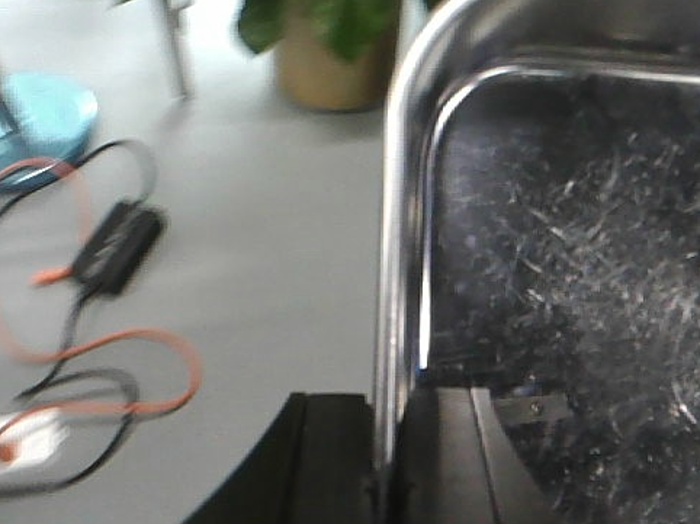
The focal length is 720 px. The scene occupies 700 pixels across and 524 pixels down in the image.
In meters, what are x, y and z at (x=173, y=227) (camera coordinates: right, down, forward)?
(-0.340, -0.068, 1.395)

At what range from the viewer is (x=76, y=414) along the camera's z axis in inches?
46.81

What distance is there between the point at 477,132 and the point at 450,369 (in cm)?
7.6

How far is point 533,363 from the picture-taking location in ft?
0.838

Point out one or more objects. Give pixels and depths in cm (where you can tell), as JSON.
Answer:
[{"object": "black power brick", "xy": [116, 243], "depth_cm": 131.0}, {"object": "looping orange cable", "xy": [143, 334]}]

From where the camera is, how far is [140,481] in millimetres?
1137

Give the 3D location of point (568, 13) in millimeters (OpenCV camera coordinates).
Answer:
(63, -71, 201)

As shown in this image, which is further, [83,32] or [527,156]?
[83,32]

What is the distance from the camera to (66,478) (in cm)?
113.7

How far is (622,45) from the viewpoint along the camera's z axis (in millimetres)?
236

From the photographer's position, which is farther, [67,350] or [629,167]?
[67,350]

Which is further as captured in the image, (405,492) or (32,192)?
(32,192)

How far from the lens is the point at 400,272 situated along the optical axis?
165 millimetres

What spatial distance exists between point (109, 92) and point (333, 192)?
56.1 centimetres

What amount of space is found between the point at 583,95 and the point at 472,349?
9.5 cm

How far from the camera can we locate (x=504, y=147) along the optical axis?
0.244 meters

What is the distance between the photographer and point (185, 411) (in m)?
1.199

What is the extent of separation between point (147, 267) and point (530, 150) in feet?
3.872
